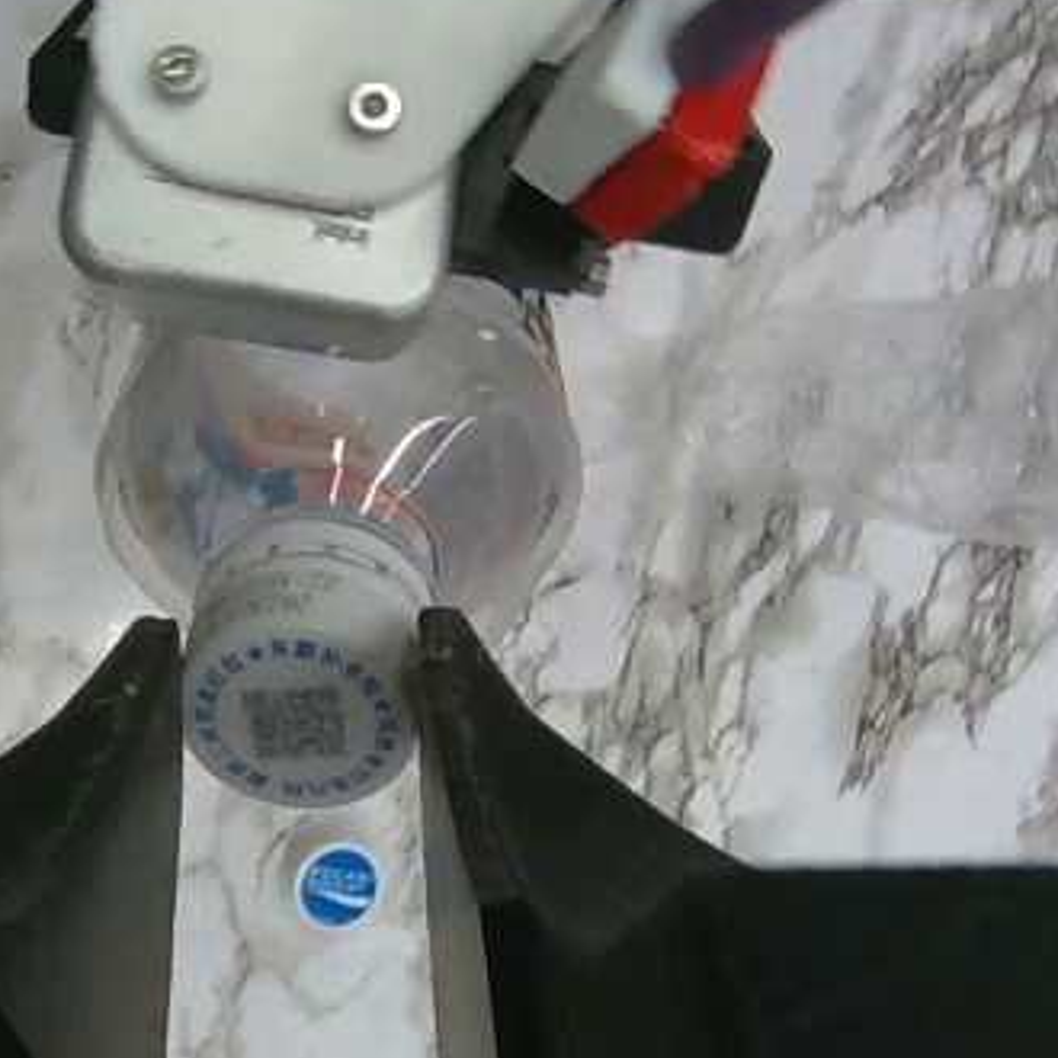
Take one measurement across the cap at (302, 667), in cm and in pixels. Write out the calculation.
Physical span ≈ 3.4 cm
Edge pixels: (285, 802), (322, 519)
Apparent span = √((322 − 285)² + (802 − 519)²) = 285 px
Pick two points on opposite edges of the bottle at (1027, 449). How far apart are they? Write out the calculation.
Physical span ≈ 5.9 cm
Edge pixels: (1027, 286), (1027, 543)
Apparent span = 543 − 286 = 257 px
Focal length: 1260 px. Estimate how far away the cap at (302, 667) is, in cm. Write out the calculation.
Depth = focal length × physical span / apparent span = 1260 × 3.4 / 285 = 15.0 cm
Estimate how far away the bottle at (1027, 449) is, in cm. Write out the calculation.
Depth = focal length × physical span / apparent span = 1260 × 5.9 / 257 = 28.9 cm
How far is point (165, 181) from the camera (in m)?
0.13
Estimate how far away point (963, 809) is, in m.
0.46
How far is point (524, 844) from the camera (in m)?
0.08
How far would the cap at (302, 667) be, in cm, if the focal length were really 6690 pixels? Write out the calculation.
Depth = focal length × physical span / apparent span = 6690 × 3.4 / 285 = 79.8 cm
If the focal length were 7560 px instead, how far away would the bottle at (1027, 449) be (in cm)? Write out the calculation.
Depth = focal length × physical span / apparent span = 7560 × 5.9 / 257 = 173.6 cm
